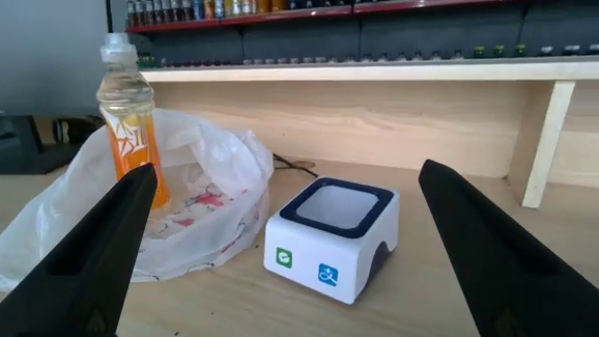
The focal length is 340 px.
<question>Give me the width of the scanner at (336, 244), please.
A) 112 mm
B) 51 mm</question>
<answer>A</answer>
<question>What's the depth of the scanner at (336, 244) in this frame?
A) 94 mm
B) 163 mm
C) 282 mm
D) 55 mm</question>
<answer>C</answer>
<question>Estimate depth: the bottle at (129, 124).
A) 116 mm
B) 415 mm
C) 219 mm
D) 786 mm</question>
<answer>B</answer>
